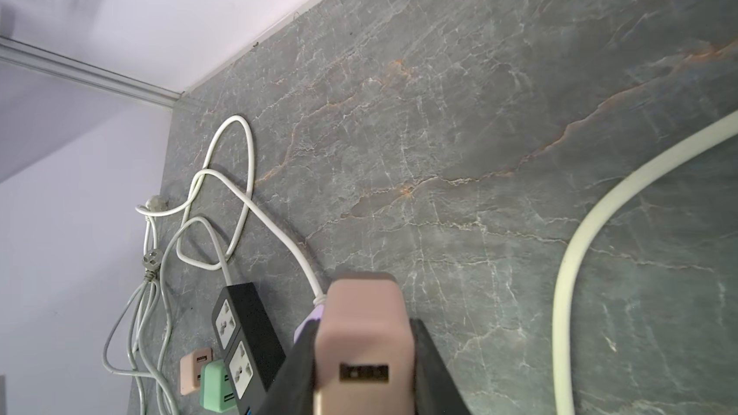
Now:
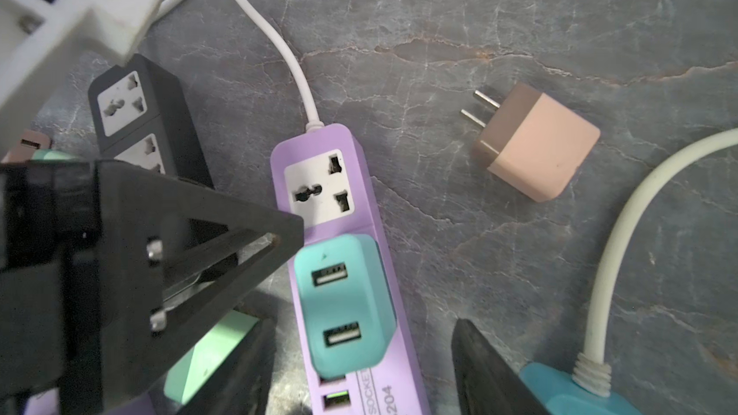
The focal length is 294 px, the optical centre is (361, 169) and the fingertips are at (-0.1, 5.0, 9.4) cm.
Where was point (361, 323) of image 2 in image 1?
out of view
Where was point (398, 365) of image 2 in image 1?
out of view
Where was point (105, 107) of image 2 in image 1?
[219, 329]
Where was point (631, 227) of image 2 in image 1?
[565, 314]
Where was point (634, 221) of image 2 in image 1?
[566, 307]
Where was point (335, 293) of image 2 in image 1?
out of view
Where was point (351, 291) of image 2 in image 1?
out of view
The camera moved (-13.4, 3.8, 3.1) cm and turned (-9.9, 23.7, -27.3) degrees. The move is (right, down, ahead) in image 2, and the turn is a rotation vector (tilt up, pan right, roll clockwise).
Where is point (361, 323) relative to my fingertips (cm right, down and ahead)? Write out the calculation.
In image 1: out of view, so can't triangulate
Depth by eye ≈ 9.6 cm
Right of the camera ≈ 0.0 cm
Down from the camera ≈ 4.7 cm
Offset = (right, down, depth) − fingertips = (0.0, 4.7, 9.6) − (-0.1, 5.0, 9.4) = (0.1, -0.3, 0.2) cm
Between the fingers? yes
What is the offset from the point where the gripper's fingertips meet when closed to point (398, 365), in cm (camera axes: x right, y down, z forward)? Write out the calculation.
In image 1: out of view, so can't triangulate
Depth by eye ≈ 13.0 cm
Right of the camera ≈ 1.6 cm
Down from the camera ≈ 8.1 cm
Offset = (right, down, depth) − fingertips = (1.6, 8.1, 13.0) − (-0.1, 5.0, 9.4) = (1.7, 3.1, 3.6) cm
Between the fingers? no
